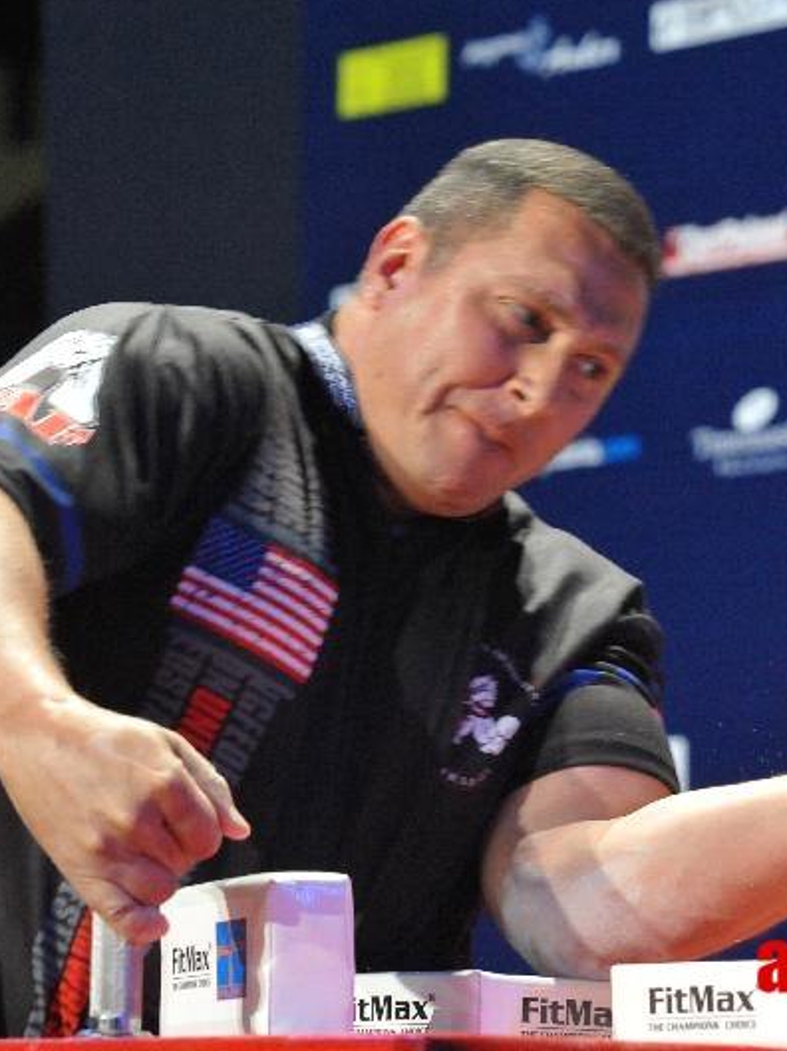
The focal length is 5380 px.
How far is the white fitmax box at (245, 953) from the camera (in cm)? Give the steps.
Endpoints: (159, 951), (355, 951)
Physical span: about 8.7 cm
Span in pixels = 355 - 159 = 196 px
Distance = focal length * physical span / span in pixels = 5380 * 8.7 / 196 = 238.8 cm
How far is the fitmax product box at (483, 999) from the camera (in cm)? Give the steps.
Endpoints: (355, 1001), (611, 1005)
Physical span: about 11.7 cm
Span in pixels = sqrt((611 - 355)^2 + (1005 - 1001)^2) = 256 px
Distance = focal length * physical span / span in pixels = 5380 * 11.7 / 256 = 245.9 cm
